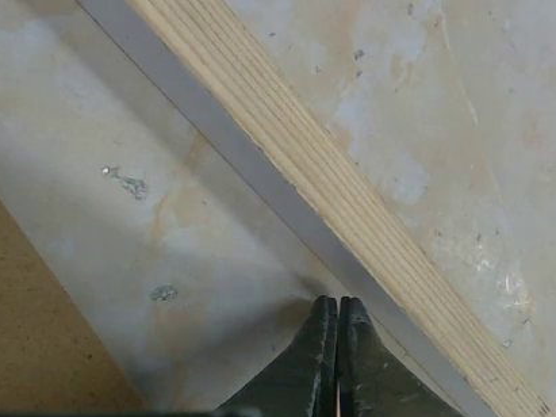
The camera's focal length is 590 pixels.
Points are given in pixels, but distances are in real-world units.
The distance separating the spot at (229, 121) and the spot at (43, 378) is roughly 6.7 cm.
The estimated distance from the spot at (127, 234) to the spot at (472, 268) is 10.8 cm.
Between the spot at (229, 121) and the spot at (474, 363), the lens is nearest to the spot at (229, 121).
The front-to-back separation from the spot at (127, 234) back to the spot at (543, 65) is 6.1 cm.
